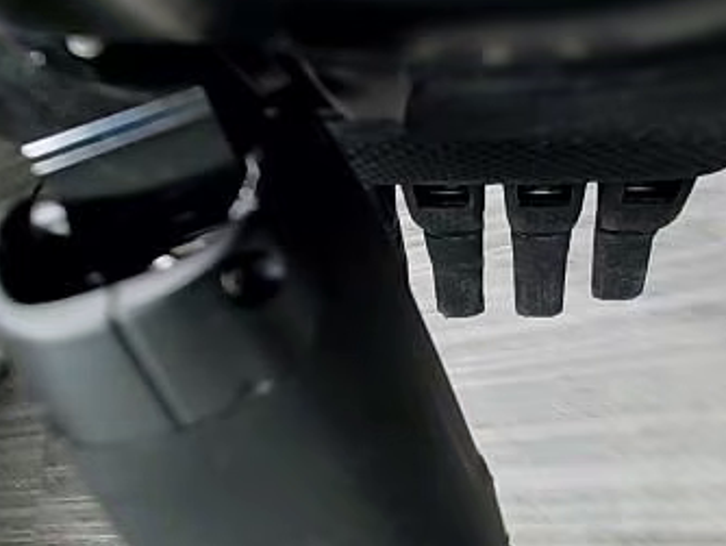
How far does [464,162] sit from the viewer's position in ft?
0.266

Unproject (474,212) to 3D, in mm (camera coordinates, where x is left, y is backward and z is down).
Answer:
(-21, -126, -12)

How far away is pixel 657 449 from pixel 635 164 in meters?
0.563

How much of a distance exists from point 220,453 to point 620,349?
614mm

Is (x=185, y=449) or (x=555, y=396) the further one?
(x=555, y=396)

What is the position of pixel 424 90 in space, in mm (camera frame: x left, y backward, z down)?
(-6, -62, -16)

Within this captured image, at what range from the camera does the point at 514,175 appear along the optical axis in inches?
3.28

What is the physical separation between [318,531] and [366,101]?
4.0 centimetres

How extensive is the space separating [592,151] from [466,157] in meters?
0.015

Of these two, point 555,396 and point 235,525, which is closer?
point 235,525

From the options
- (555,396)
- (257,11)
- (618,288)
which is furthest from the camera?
(555,396)

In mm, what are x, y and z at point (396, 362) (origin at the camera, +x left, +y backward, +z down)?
(-3, -63, 8)

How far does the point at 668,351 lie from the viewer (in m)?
0.580

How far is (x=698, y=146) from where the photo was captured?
0.231 ft

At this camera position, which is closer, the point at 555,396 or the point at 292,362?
the point at 292,362

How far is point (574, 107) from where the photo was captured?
0.062m

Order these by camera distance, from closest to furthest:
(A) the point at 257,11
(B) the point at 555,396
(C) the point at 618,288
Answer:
(A) the point at 257,11 < (C) the point at 618,288 < (B) the point at 555,396

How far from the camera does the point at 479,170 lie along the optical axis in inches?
3.26

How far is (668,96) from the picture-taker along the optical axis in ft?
0.193

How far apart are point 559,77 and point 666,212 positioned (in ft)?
0.215

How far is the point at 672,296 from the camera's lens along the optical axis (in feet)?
1.953

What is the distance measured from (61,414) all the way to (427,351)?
33mm

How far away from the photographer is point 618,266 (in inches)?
5.52
